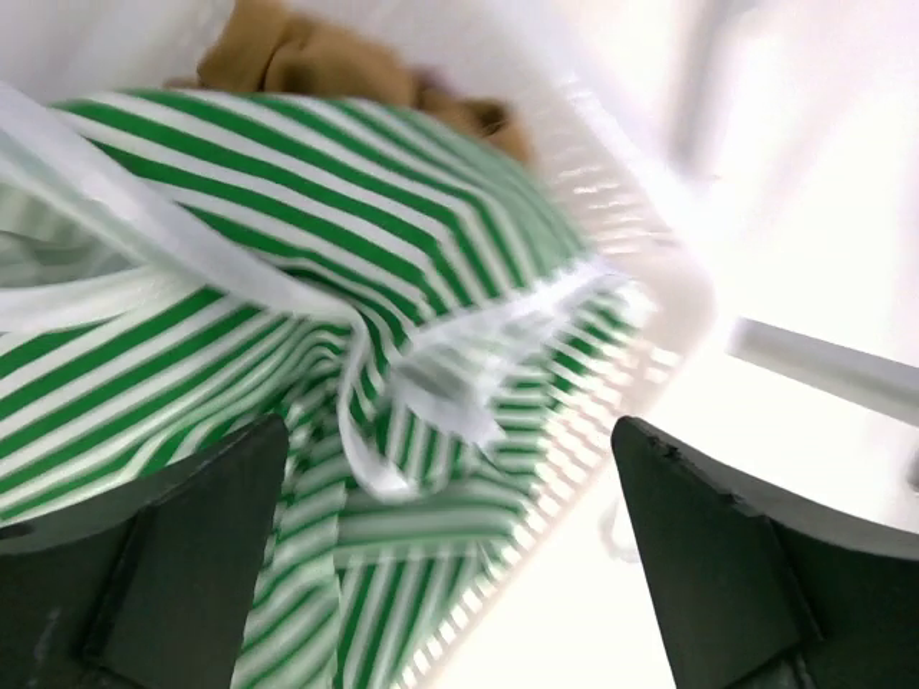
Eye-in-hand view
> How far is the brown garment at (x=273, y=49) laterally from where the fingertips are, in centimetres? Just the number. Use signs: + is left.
+5.9
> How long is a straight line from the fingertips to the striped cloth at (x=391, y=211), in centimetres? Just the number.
6.2
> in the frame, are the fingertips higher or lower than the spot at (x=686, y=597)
higher
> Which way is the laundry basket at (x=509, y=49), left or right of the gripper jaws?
right
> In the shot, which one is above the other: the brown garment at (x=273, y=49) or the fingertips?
the brown garment at (x=273, y=49)
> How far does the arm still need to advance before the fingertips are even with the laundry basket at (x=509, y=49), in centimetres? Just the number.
13.8
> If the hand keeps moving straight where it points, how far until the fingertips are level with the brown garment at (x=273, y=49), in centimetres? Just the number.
10.7
